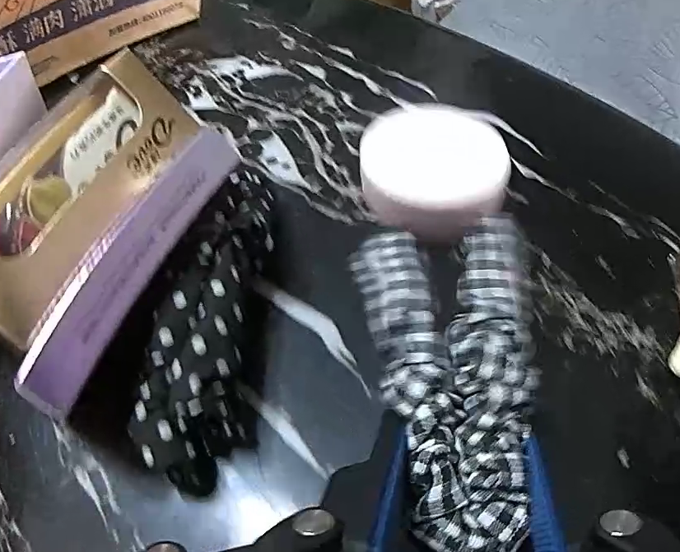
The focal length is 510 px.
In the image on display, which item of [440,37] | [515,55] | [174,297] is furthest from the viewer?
[515,55]

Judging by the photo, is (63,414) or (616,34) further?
(616,34)

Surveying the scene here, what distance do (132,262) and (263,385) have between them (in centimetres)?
5.0

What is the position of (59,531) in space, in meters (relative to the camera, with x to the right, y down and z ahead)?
(-0.087, 0.070, 0.118)

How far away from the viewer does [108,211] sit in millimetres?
149

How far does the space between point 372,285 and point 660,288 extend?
0.336 feet

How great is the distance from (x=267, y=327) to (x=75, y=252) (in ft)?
0.213

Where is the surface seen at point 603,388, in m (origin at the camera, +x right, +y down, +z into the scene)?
(0.076, 0.033, 0.130)

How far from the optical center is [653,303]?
14.6 centimetres

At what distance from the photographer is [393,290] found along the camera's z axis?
128mm

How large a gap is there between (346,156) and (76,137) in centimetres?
10.3

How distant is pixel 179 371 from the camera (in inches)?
4.70

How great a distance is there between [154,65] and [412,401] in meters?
0.245

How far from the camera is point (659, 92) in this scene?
55.8 centimetres

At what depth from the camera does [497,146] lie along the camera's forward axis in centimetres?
15.5

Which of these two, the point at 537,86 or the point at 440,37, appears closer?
the point at 537,86

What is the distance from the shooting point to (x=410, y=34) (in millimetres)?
260

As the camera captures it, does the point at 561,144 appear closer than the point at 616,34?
Yes

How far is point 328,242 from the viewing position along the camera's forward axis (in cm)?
17.0

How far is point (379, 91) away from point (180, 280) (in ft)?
0.448

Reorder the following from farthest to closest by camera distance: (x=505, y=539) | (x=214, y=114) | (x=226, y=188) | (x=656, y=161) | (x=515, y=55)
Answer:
1. (x=515, y=55)
2. (x=214, y=114)
3. (x=656, y=161)
4. (x=226, y=188)
5. (x=505, y=539)

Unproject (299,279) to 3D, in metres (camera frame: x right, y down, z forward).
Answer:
(-0.013, 0.001, 0.162)

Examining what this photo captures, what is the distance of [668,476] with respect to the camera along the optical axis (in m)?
0.111
